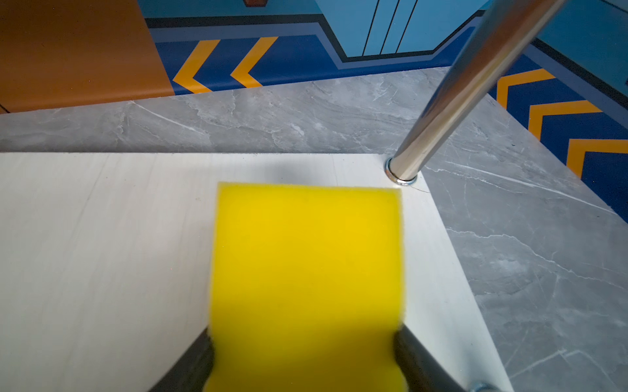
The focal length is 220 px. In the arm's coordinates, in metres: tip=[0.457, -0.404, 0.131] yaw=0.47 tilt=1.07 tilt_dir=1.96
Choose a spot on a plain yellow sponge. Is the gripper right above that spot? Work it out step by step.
Plain yellow sponge: pixel (306, 258)
Where the gripper would land: (304, 319)
Offset right in the image ≈ -0.004 m
Offset up in the image ≈ 0.014 m
Image right, in the arm's axes = (cos(yaw), sin(yaw)) = (cos(0.47), sin(0.47)) = (0.892, 0.453)
Image up, in the arm's axes = (-sin(yaw), cos(yaw)) = (-0.453, 0.892)
Move = offset right * image right + offset up * image up = -0.004 * (0.892, 0.453) + 0.014 * (-0.453, 0.892) = (-0.010, 0.011) m
Target = tip + move = (0.457, -0.404) + (-0.010, 0.011) = (0.447, -0.393) m
Distance to move = sqrt((-0.010)^2 + 0.011^2) = 0.015 m
Lined up (within 0.02 m)? 0.015 < 0.02, so yes
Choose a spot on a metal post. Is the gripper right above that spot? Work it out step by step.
Metal post: pixel (451, 95)
Where the gripper would land: (304, 319)
Offset right in the image ≈ 0.087 m
Offset up in the image ≈ 0.110 m
Image right, in the arm's axes = (cos(yaw), sin(yaw)) = (cos(0.47), sin(0.47)) = (0.892, 0.453)
Image up, in the arm's axes = (-sin(yaw), cos(yaw)) = (-0.453, 0.892)
Move = offset right * image right + offset up * image up = 0.087 * (0.892, 0.453) + 0.110 * (-0.453, 0.892) = (0.028, 0.138) m
Target = tip + move = (0.457, -0.404) + (0.028, 0.138) = (0.485, -0.266) m
Distance to move = sqrt(0.028^2 + 0.138^2) = 0.141 m
Lined up (within 0.02 m)? 0.141 >= 0.02, so no
